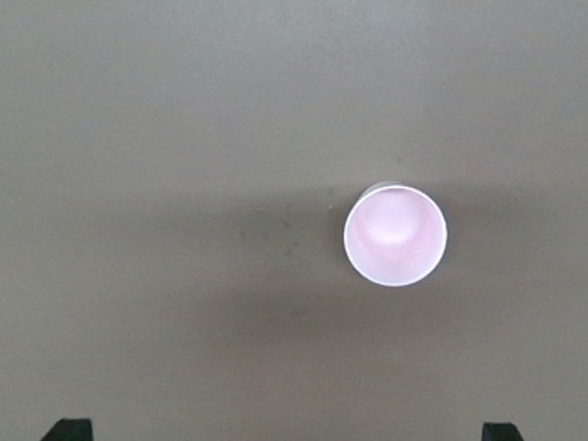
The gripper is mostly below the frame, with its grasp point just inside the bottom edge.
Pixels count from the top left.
**Question:** Along the gripper's pointing direction, how far is the fingertip plane from the pink cup?
(A) 75 centimeters
(B) 40 centimeters
**Answer:** (B)

**Question:** Would a move to the left bring the gripper in line with the pink cup?
(A) No
(B) Yes
**Answer:** (A)

